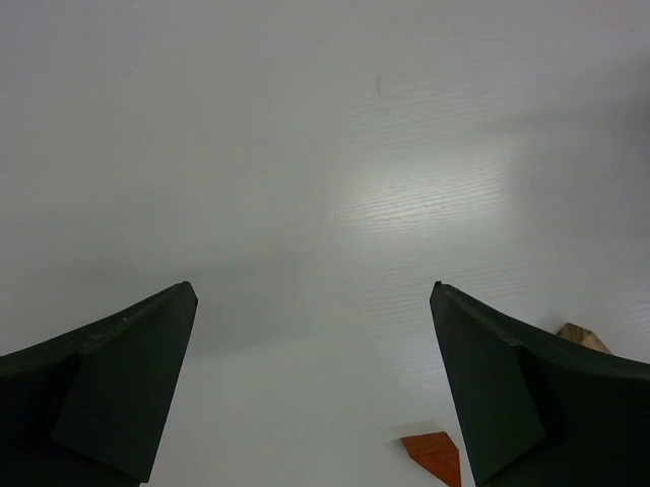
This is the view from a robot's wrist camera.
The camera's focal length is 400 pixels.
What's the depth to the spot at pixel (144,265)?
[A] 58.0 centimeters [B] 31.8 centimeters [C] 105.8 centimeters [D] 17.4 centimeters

[B] 31.8 centimeters

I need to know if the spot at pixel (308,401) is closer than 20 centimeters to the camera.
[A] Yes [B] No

[B] No

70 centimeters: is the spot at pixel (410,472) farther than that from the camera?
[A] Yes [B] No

[B] No

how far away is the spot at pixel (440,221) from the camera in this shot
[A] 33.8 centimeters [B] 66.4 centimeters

[A] 33.8 centimeters

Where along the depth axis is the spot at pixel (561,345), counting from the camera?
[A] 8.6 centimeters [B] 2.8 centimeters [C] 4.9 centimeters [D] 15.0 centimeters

[A] 8.6 centimeters

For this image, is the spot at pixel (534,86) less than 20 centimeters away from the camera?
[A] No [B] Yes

[A] No

